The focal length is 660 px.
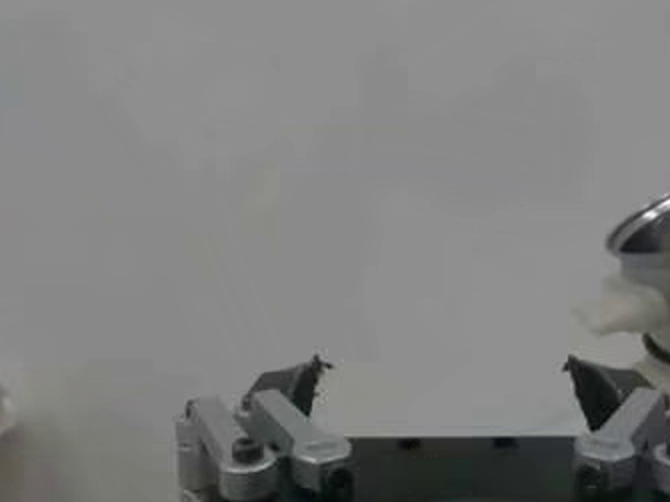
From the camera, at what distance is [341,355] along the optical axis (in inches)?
27.12

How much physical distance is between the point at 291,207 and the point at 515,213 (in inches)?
8.75

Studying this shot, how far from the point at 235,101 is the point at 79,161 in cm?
17.0

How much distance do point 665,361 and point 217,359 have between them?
45.2cm

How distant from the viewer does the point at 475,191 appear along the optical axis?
0.636 m

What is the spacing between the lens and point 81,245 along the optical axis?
0.699 metres

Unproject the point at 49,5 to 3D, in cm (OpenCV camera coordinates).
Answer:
(-27.6, -23.9, 66.1)

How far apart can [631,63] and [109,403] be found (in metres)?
0.623

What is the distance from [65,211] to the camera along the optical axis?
0.695 metres

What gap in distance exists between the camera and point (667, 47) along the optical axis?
56.5cm

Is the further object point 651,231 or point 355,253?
point 355,253

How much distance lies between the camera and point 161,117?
664mm

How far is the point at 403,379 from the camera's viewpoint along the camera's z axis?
2.259ft

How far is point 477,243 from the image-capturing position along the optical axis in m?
0.649

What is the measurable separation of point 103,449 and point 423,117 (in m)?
0.483

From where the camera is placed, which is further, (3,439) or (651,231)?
(3,439)

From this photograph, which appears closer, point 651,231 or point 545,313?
point 651,231

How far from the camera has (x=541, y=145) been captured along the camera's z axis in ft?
2.030

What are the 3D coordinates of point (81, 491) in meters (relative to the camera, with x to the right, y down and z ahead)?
(-0.268, 0.255, 0.748)

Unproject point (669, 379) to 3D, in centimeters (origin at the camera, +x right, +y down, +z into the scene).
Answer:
(20.9, 8.1, 39.4)

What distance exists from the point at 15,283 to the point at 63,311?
0.057m
